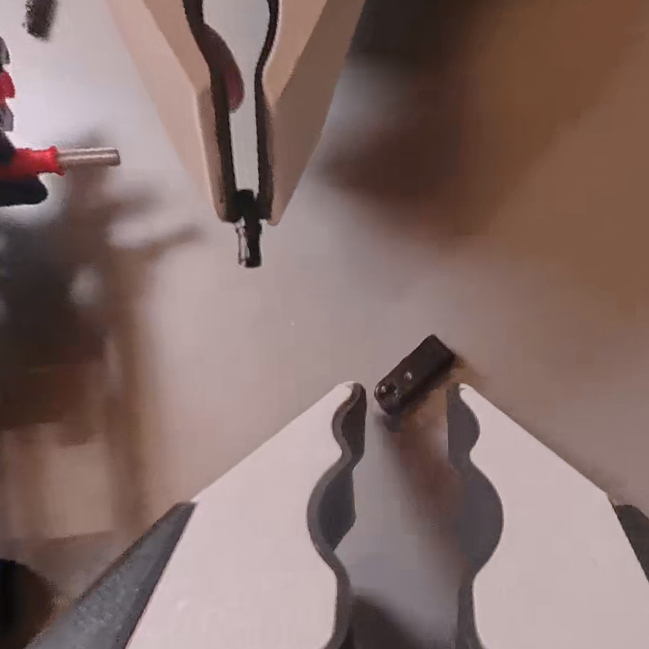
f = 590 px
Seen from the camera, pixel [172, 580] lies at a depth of 8 cm.
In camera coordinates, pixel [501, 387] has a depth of 15 cm.
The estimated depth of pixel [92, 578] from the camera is 16 cm.
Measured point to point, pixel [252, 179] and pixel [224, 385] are 6 cm apart.
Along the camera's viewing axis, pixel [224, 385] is 17 cm out.
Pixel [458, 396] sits 12 cm from the camera.
